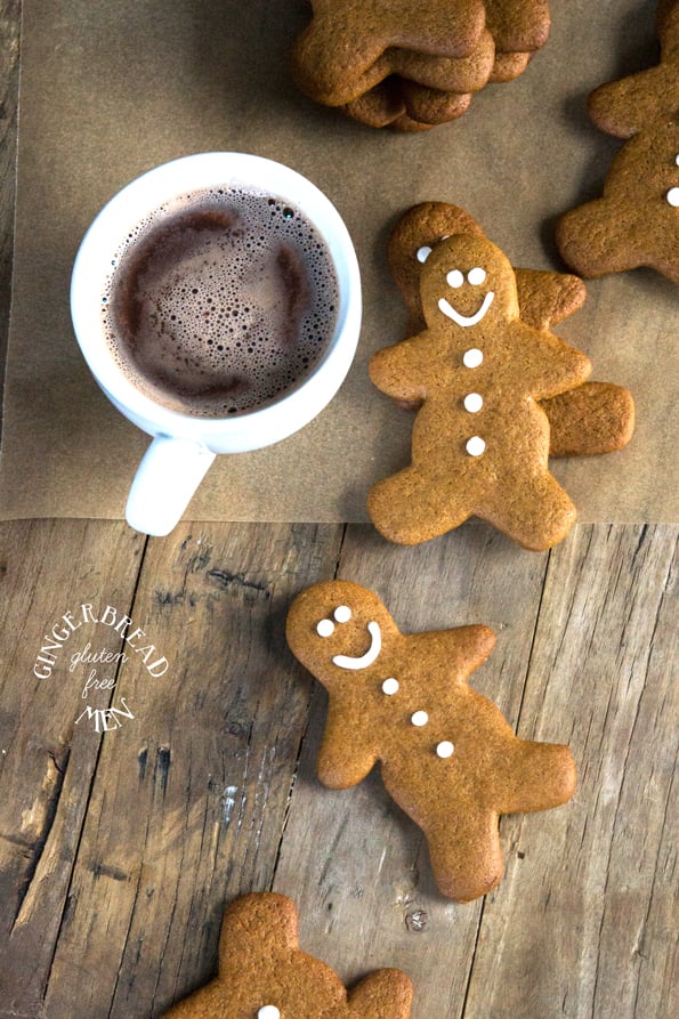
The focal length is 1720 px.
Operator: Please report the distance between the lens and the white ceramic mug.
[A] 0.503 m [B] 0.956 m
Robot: A
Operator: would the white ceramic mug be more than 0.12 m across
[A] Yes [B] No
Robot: B
